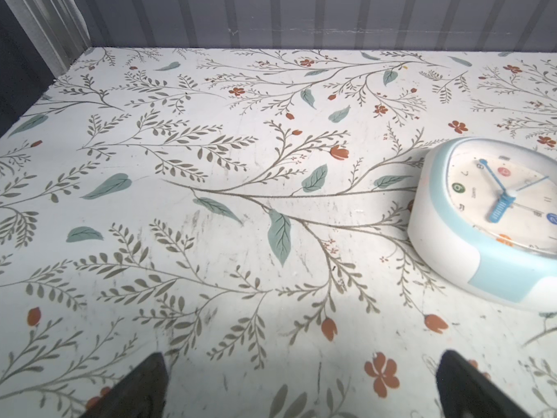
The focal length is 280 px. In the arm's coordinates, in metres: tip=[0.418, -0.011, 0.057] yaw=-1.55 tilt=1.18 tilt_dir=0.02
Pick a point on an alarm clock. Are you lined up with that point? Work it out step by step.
Alarm clock: pixel (504, 231)
Going straight down, the gripper lands at: (299, 394)
Offset right in the picture ≈ 0.111 m
Offset up in the picture ≈ 0.066 m
Picture right, in the arm's axes = (cos(yaw), sin(yaw)) = (cos(-1.55), sin(-1.55)) = (0.021, -1.000)
Picture up, in the arm's axes = (-sin(yaw), cos(yaw)) = (1.000, 0.021)
Move = offset right × picture right + offset up × picture up = 0.111 × (0.021, -1.000) + 0.066 × (1.000, 0.021) = (0.068, -0.110) m
Goal = tip + move = (0.418, -0.011) + (0.068, -0.110) = (0.486, -0.121) m
Distance to move = √(0.068² + (-0.110)²) = 0.129 m
Lined up (within 0.02 m)? 0.129 ≥ 0.02, so no
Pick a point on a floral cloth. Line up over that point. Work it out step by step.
Floral cloth: pixel (183, 213)
Going straight down, the gripper lands at: (299, 394)
Offset right in the picture ≈ -0.078 m
Offset up in the picture ≈ 0.098 m
Picture right, in the arm's axes = (cos(yaw), sin(yaw)) = (cos(-1.55), sin(-1.55)) = (0.021, -1.000)
Picture up, in the arm's axes = (-sin(yaw), cos(yaw)) = (1.000, 0.021)
Move = offset right × picture right + offset up × picture up = -0.078 × (0.021, -1.000) + 0.098 × (1.000, 0.021) = (0.096, 0.080) m
Goal = tip + move = (0.418, -0.011) + (0.096, 0.080) = (0.514, 0.069) m
Distance to move = √(0.096² + 0.080²) = 0.125 m
Lined up to begin with (within 0.02 m)? 0.125 ≥ 0.02, so no
